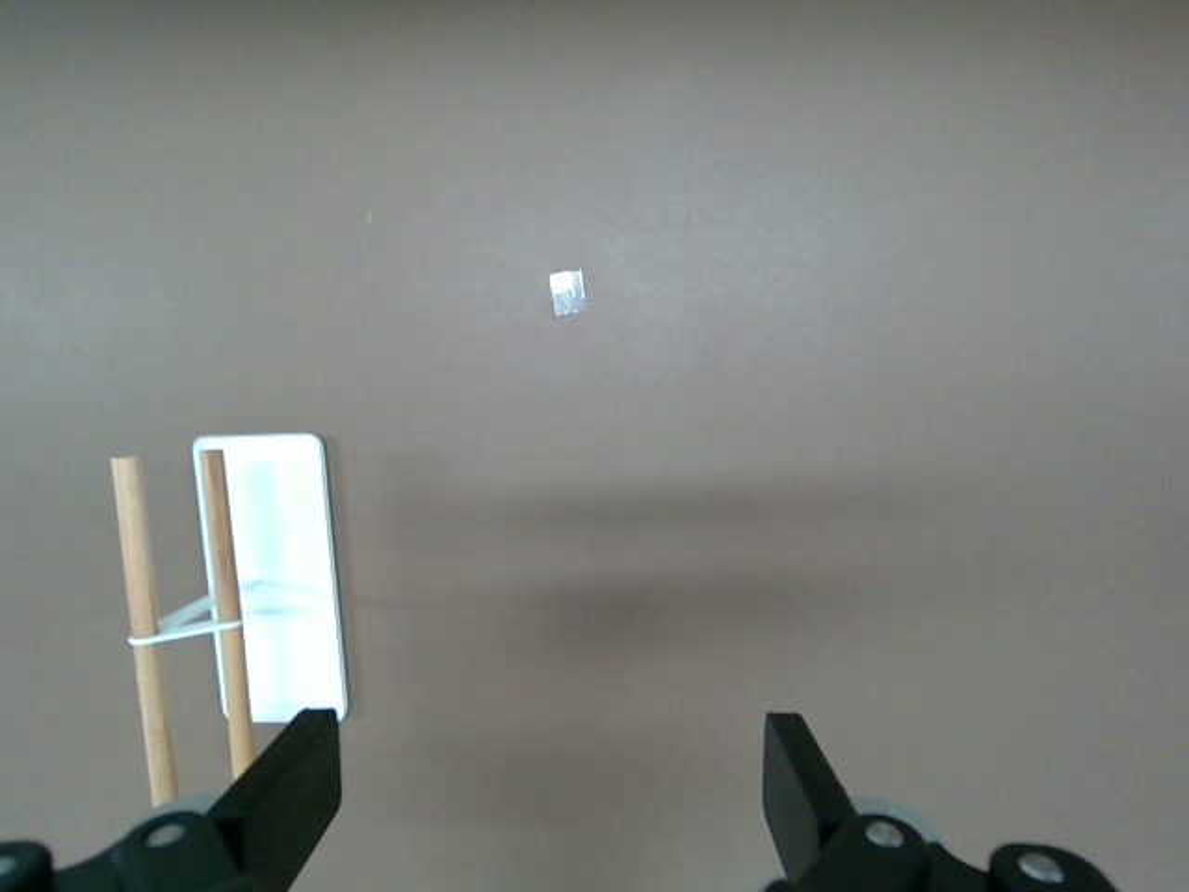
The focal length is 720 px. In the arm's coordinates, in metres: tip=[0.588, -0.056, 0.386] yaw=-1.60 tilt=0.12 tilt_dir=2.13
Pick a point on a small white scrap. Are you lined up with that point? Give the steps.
Small white scrap: at (567, 288)
Spot straight below the gripper: (637, 455)
Offset right in the picture ~ -0.051 m
Offset up in the picture ~ 0.128 m
Picture right, in the arm's axes = (cos(yaw), sin(yaw)) = (cos(-1.60), sin(-1.60)) = (-0.029, -1.000)
Picture up, in the arm's axes = (-sin(yaw), cos(yaw)) = (1.000, -0.029)
Move = offset right * picture right + offset up * picture up = -0.051 * (-0.029, -1.000) + 0.128 * (1.000, -0.029) = (0.129, 0.047) m
New position = tip + move = (0.588, -0.056) + (0.129, 0.047) = (0.717, -0.009) m
Length of the move = sqrt(0.129**2 + 0.047**2) = 0.137 m
Lined up (within 0.02 m)? 0.137 >= 0.02, so no
